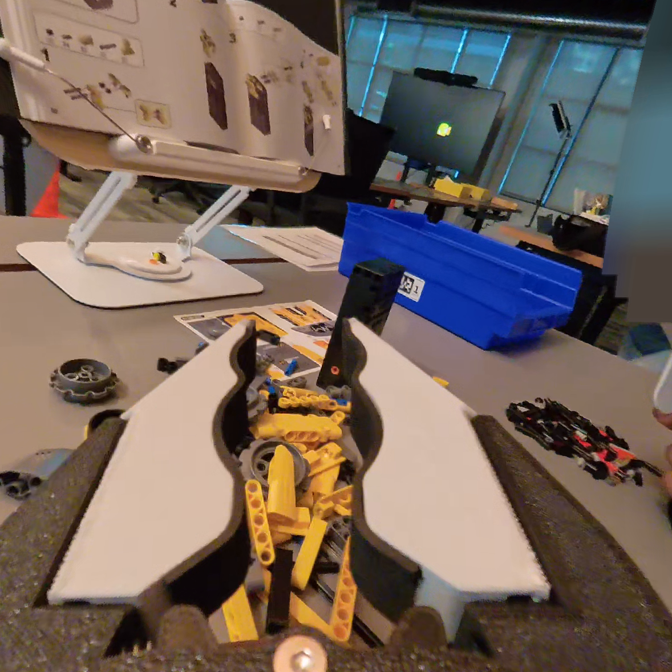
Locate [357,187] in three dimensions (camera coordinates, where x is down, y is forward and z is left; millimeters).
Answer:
(-765, 2512, -97)

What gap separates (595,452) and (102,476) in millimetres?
428

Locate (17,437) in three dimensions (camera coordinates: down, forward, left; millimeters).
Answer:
(55, 230, 171)

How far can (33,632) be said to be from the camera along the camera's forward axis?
5.3cm

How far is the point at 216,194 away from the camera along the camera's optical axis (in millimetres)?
4382

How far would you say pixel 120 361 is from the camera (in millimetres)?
324

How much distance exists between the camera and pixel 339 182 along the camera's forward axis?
240.2 centimetres

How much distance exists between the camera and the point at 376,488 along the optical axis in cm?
7.8

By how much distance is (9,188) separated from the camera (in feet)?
5.676

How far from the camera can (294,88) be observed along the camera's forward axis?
0.482 metres

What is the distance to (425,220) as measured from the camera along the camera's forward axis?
83.7 cm

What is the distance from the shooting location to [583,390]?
548 mm

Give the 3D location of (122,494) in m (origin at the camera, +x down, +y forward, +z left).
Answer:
(0.027, 0.073, 0.036)
